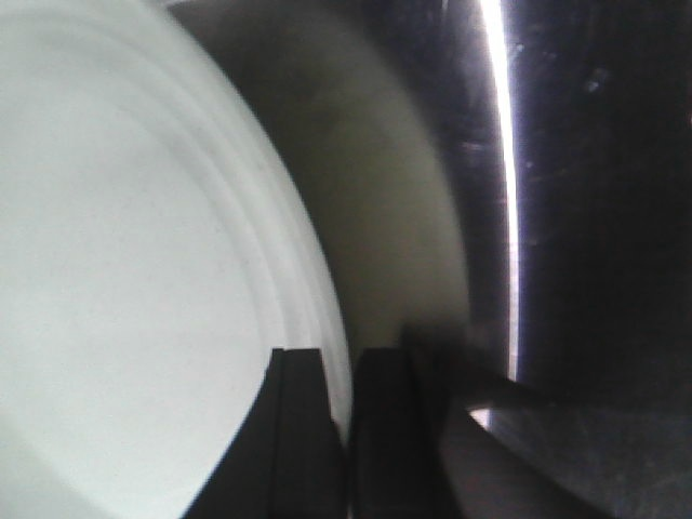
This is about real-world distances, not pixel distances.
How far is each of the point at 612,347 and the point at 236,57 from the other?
0.106 meters

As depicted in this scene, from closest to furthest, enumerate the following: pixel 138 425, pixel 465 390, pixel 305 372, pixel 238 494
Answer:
1. pixel 238 494
2. pixel 305 372
3. pixel 465 390
4. pixel 138 425

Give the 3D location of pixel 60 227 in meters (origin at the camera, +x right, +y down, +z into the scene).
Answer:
(-0.080, -0.004, 0.153)

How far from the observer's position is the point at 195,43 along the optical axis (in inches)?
4.85

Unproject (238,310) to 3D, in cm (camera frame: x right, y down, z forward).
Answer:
(-2.7, 1.7, 13.5)

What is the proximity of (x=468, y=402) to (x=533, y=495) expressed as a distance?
0.052m

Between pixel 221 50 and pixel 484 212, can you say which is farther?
pixel 221 50

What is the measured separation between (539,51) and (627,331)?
0.170 ft

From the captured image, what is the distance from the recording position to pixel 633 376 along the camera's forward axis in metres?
0.098

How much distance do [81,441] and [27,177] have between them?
8.3cm

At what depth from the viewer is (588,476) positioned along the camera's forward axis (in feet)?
0.352

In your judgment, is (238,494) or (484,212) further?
(484,212)

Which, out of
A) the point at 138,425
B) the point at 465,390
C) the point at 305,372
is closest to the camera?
the point at 305,372

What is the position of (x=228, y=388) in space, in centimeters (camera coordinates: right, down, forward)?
(-3.0, 3.8, 14.1)

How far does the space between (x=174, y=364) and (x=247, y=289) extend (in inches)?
1.35

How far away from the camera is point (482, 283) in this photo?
10.9 centimetres

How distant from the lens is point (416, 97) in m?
0.107

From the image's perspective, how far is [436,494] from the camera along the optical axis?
2.81 inches

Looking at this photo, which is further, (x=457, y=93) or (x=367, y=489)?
(x=457, y=93)

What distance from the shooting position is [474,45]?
9.9 centimetres

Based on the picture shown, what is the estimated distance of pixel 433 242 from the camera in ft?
0.372

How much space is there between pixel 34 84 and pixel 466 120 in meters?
0.112

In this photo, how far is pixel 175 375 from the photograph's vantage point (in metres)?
0.147
